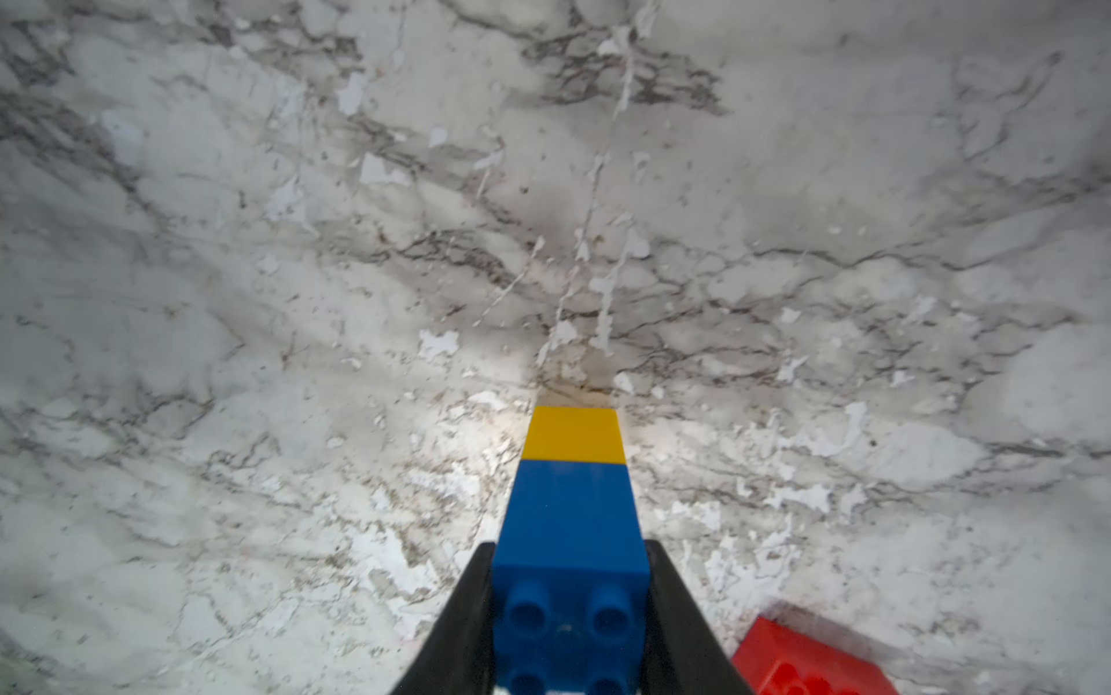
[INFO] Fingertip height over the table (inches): 2.5
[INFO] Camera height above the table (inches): 5.7
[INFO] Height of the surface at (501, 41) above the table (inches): 0.0
